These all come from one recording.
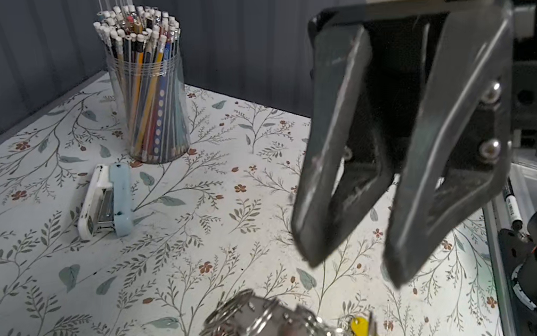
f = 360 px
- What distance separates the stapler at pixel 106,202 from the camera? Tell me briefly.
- The depth is 504 millimetres.
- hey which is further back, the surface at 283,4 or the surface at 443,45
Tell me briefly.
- It would be the surface at 283,4.
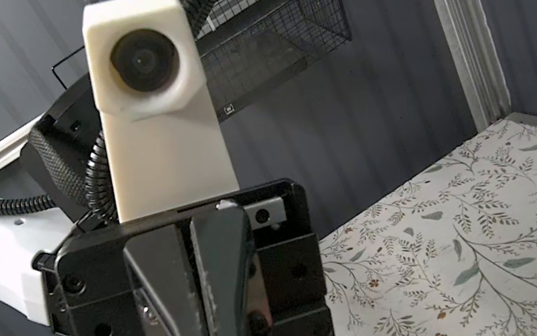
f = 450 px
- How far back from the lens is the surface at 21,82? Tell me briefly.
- The surface at 21,82 sits about 642 millimetres away.
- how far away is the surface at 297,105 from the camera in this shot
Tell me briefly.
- It's 760 millimetres away.
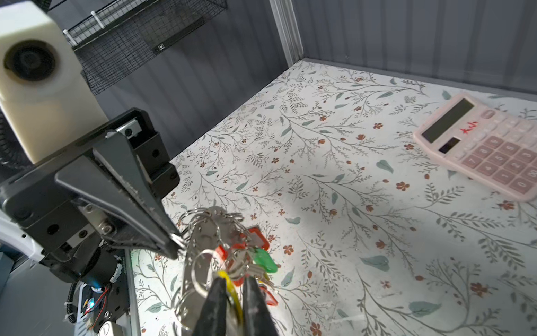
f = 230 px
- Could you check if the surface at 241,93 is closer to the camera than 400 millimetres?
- No
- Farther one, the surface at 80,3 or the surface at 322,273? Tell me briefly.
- The surface at 80,3 sits farther back.
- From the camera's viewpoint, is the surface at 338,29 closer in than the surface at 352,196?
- No
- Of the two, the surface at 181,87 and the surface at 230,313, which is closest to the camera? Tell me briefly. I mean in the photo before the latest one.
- The surface at 230,313 sits closer.
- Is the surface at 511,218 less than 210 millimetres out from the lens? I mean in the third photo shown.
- No
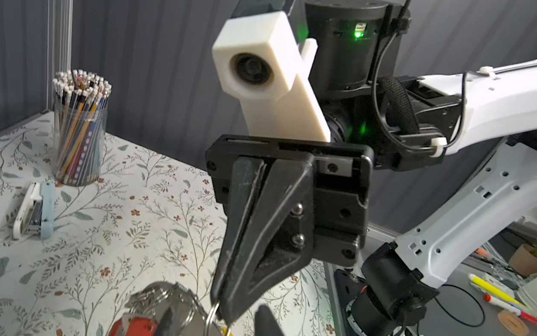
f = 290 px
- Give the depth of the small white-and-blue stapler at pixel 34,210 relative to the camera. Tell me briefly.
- The camera is 391 millimetres from the small white-and-blue stapler at pixel 34,210.
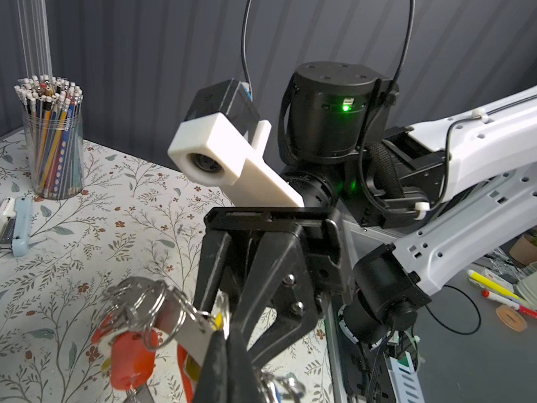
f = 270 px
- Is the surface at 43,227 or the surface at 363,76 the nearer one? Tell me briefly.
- The surface at 363,76 is closer.
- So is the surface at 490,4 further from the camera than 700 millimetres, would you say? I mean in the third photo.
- No
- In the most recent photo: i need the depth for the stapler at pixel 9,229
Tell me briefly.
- It's roughly 350 millimetres from the lens.
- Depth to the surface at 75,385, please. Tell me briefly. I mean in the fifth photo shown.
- I'd estimate 285 millimetres.
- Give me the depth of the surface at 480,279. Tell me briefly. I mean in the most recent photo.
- I'd say 724 millimetres.
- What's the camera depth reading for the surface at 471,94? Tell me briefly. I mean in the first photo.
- Depth: 96 millimetres.
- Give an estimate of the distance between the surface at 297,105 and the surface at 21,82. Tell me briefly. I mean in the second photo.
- Estimated: 426 millimetres.
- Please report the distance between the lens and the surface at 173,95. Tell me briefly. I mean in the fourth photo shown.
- About 664 millimetres from the camera.
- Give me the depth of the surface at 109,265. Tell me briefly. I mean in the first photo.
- The surface at 109,265 sits about 465 millimetres away.
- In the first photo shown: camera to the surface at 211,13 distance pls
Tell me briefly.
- I'd say 697 millimetres.
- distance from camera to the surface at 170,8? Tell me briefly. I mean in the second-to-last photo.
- The camera is 577 millimetres from the surface at 170,8.
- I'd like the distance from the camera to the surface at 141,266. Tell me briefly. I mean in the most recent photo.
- It's 421 millimetres away.
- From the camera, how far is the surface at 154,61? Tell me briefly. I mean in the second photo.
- Estimated at 144 millimetres.
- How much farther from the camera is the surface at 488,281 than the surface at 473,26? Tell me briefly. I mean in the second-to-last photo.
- The gap is 179 millimetres.
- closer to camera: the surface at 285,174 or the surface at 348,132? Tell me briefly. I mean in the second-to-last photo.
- It looks like the surface at 285,174 is nearer.
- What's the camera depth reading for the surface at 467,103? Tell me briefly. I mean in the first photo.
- The surface at 467,103 sits about 96 millimetres away.
